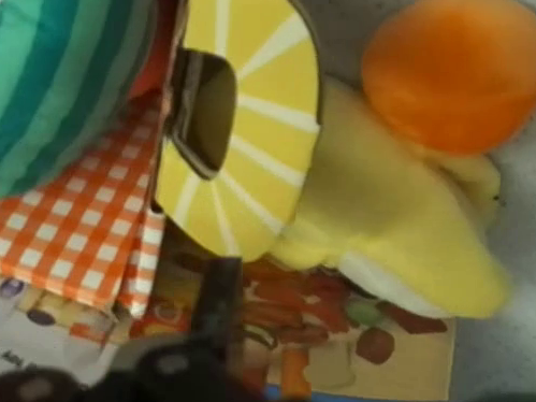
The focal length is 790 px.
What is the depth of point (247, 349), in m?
0.266
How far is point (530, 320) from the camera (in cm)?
33.7
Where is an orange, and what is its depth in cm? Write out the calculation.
Pixel: (459, 68)
Edge pixels: (395, 132), (522, 5)
Apparent size = √((522 - 395)² + (132 - 5)²) = 180 px
Physical size ≈ 5.5 cm
Depth = focal length × physical size / apparent size = 790 × 5.5 / 180 = 24.1 cm
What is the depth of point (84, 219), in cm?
26.7
